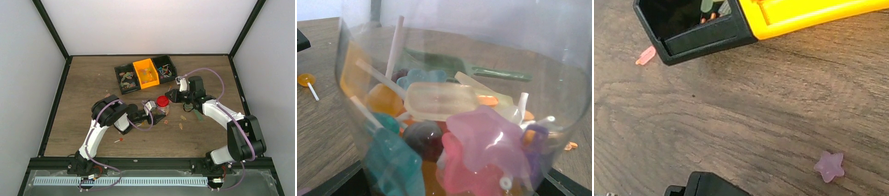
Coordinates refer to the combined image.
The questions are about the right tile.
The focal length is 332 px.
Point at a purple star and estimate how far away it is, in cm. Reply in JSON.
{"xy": [829, 166], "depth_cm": 22.3}
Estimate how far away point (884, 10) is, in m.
0.237
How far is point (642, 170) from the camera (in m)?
0.364
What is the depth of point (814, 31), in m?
0.271
